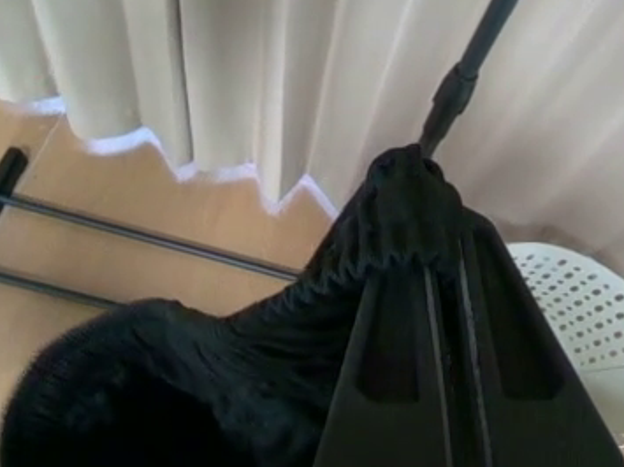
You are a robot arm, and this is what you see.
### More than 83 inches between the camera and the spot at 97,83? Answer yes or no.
no

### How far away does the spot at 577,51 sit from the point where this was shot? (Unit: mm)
approximately 783 millimetres

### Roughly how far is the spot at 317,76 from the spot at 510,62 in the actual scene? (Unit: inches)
approximately 13.6 inches

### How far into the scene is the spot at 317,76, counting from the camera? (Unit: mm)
approximately 1040 millimetres

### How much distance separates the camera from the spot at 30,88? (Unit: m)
approximately 1.351 metres

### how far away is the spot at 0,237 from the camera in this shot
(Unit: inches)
approximately 50.0 inches

